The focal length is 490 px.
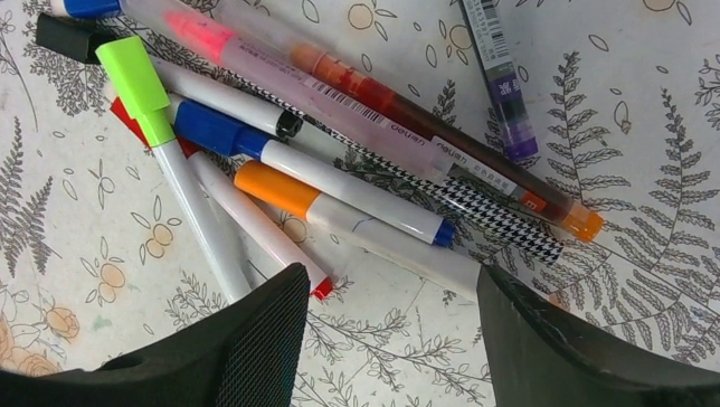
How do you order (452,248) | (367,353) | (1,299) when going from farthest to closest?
(1,299), (367,353), (452,248)

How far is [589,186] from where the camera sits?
0.482ft

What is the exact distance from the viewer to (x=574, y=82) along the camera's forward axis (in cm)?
14.2

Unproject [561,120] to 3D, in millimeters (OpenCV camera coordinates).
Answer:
(62, -26, 145)

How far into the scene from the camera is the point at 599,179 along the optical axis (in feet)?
0.477

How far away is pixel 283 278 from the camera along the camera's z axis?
5.07 inches

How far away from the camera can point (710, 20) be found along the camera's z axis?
0.415 ft

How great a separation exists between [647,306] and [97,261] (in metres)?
0.222

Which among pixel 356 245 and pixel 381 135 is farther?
pixel 356 245

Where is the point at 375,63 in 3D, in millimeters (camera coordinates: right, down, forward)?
(5, -46, 160)

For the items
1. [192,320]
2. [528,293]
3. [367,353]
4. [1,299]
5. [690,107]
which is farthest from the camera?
[1,299]

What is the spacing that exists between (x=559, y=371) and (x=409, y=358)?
11.5cm

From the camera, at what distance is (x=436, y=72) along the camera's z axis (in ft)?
0.507

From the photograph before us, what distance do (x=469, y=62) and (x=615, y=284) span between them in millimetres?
86

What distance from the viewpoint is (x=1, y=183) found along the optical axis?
22.9 cm

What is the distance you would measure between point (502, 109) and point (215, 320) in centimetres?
9.8

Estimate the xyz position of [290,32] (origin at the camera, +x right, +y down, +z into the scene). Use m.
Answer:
(-0.023, -0.056, 0.161)

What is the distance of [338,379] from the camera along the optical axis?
19.5 cm

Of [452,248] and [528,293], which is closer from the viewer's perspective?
[528,293]

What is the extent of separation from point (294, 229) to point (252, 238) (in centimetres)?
1.9

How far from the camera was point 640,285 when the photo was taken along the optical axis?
0.487 feet

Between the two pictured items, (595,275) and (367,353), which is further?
(367,353)

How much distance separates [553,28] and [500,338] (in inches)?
3.61
